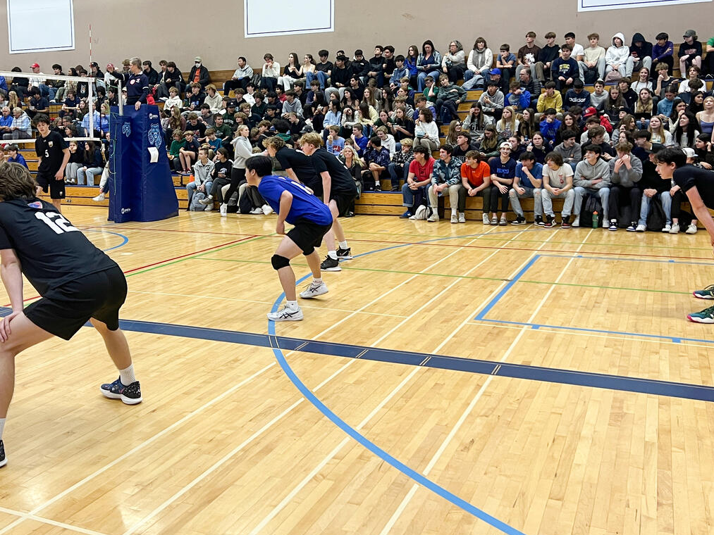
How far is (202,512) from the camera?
3162 millimetres

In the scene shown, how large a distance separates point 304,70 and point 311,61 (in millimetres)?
305

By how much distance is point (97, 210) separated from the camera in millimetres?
15398

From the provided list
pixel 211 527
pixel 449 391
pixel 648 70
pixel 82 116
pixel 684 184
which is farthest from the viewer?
pixel 82 116

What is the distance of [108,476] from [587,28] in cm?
1729

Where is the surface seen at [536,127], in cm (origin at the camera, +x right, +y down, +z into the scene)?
(353, -277, 1457)

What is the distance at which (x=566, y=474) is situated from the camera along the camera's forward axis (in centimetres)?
349

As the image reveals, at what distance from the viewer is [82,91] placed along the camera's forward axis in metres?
20.9

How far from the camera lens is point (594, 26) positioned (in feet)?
58.4

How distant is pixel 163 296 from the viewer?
7.29m

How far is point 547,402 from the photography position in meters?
4.42

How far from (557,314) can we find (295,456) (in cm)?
353

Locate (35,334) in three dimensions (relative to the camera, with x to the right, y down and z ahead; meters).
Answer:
(-1.56, 0.32, 3.57)

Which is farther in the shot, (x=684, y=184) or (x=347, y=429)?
(x=684, y=184)

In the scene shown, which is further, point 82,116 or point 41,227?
point 82,116

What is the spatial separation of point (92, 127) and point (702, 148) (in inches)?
490

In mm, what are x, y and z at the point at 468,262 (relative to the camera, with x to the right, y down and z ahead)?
(1363, -56, 9049)

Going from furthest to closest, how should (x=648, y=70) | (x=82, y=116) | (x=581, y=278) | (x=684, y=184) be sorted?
1. (x=82, y=116)
2. (x=648, y=70)
3. (x=581, y=278)
4. (x=684, y=184)

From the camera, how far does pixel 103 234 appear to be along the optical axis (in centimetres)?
1185

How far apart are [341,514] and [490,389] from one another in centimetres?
176

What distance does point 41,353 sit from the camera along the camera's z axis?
5410 mm

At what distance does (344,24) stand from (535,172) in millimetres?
9727
